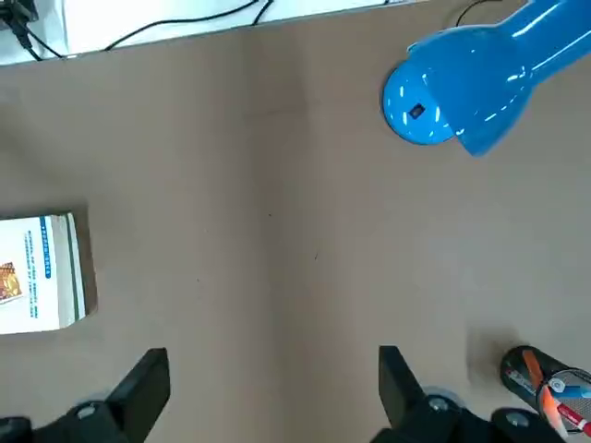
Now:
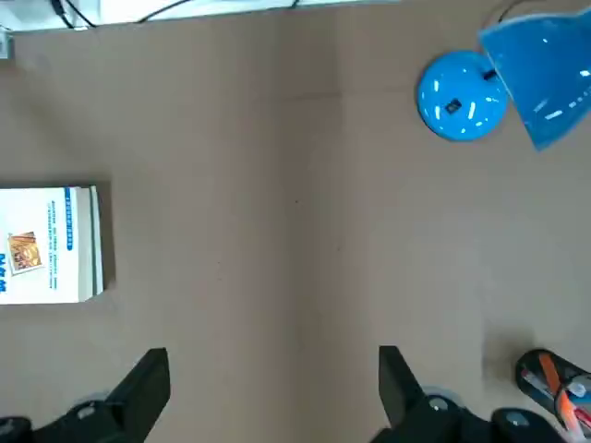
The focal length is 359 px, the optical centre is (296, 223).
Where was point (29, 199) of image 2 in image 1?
[5, 231]
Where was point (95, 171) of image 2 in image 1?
[71, 198]
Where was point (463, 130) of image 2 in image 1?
[431, 133]
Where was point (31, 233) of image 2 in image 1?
[10, 264]
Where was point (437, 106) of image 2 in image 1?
[403, 111]
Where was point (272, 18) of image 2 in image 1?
[235, 37]
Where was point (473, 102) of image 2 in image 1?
[437, 106]
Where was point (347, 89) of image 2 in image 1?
[313, 101]
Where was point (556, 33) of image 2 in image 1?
[482, 44]
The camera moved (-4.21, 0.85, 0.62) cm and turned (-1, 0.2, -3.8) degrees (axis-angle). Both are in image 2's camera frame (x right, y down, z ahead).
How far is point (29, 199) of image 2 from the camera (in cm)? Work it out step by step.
In image 1: (5, 231)
Lens distortion: small
Without the rotation = (5, 231) rotated by (1, -0.2, 3.8) degrees = (3, 205)
Disparity in x = 3 - 29 = -26 px
Pixels from centre = 3 - 296 = -293 px
Depth = (focal length * move right - pixels from centre * move ahead) / disparity = (359 * (-4.21) - (-293) * 0.62) / (-26) = (-1511.39 - (-181.66)) / (-26) = -1329.73 / (-26) = 51.1 cm
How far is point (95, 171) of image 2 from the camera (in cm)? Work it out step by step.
In image 1: (71, 198)
Lens distortion: small
Without the rotation = (71, 198) rotated by (1, -0.2, 3.8) degrees = (71, 177)
Disparity in x = 71 - 95 = -24 px
Pixels from centre = 71 - 296 = -225 px
Depth = (focal length * move right - pixels from centre * move ahead) / disparity = (359 * (-4.21) - (-225) * 0.62) / (-24) = (-1511.39 - (-139.5)) / (-24) = -1371.89 / (-24) = 57.2 cm
